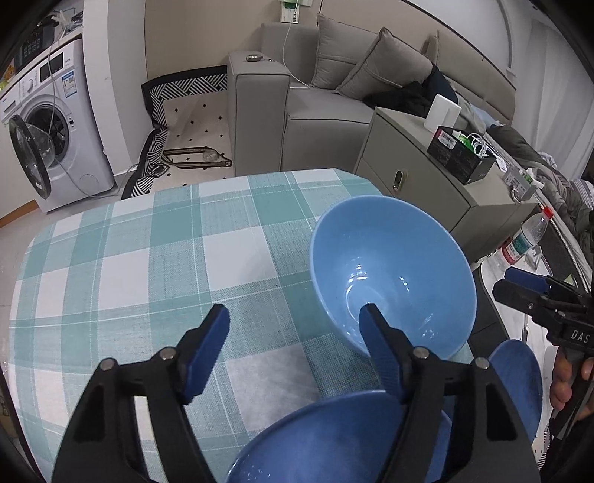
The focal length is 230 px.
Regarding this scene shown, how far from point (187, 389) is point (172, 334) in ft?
0.539

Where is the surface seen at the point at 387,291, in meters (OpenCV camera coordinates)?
(0.103, 0.050, 0.238)

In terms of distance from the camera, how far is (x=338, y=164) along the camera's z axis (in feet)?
3.133

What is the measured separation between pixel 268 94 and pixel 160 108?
976 millimetres

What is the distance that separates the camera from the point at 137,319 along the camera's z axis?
0.194 m

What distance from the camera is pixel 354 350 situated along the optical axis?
0.135 metres

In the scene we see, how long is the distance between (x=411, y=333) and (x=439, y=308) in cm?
3.8

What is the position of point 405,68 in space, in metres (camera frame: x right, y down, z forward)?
(0.535, -0.864, 0.752)

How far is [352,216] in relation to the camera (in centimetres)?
21.4

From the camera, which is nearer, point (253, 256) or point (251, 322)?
point (251, 322)

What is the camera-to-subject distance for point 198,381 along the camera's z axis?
0.230ft

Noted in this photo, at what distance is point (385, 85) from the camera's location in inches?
33.35

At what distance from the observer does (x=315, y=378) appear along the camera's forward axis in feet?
0.627

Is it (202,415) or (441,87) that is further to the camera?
(441,87)

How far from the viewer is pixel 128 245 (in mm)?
243

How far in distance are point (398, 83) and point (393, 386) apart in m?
1.261

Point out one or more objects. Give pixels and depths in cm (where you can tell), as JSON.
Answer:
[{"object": "grey sofa", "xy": [319, 112], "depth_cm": 79.3}, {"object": "teal checked cloth", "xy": [156, 282], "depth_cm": 22.3}, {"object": "washing machine", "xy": [48, 126]}, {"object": "plate", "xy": [520, 379]}, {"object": "water bottle", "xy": [527, 234]}]

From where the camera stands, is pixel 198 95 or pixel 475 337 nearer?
pixel 475 337
